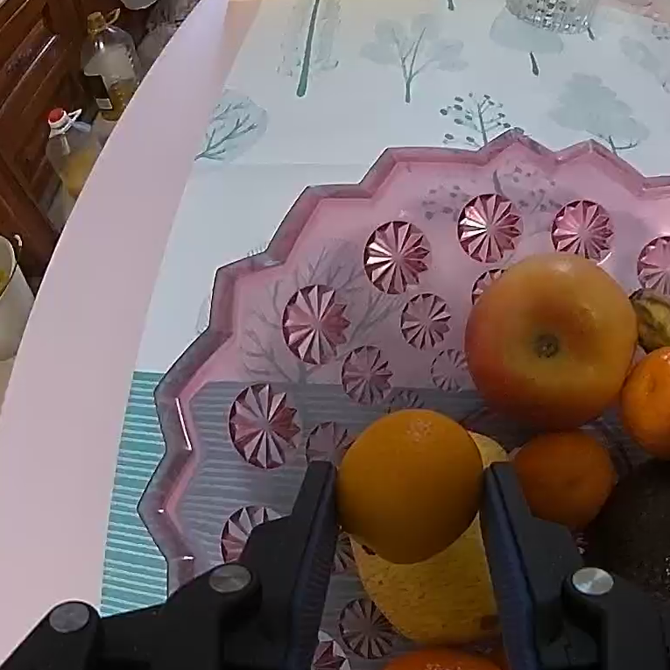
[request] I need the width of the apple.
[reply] ~0.060 metres
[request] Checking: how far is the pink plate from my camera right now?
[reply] ~0.204 metres
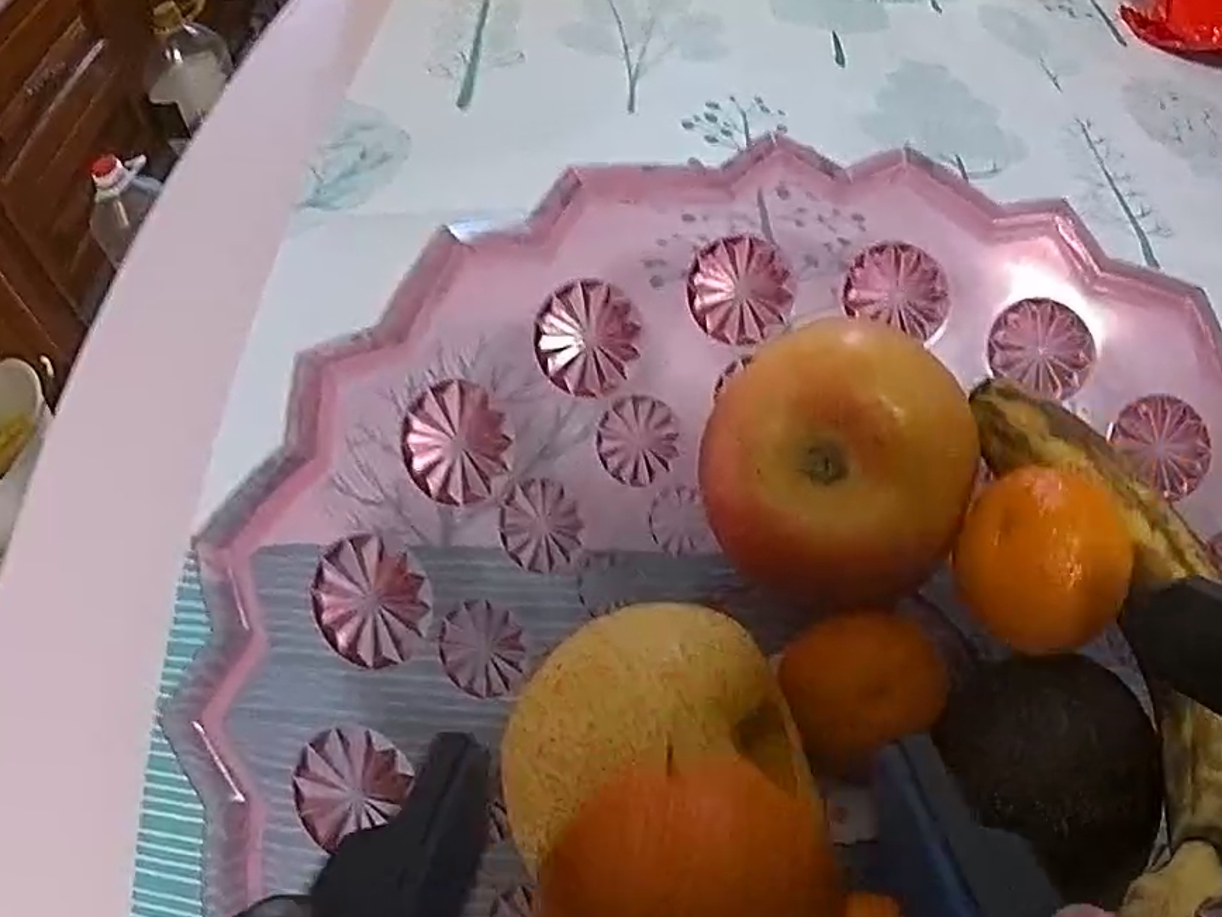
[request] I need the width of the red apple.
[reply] ~0.060 metres
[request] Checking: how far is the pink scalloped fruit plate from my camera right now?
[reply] ~0.202 metres
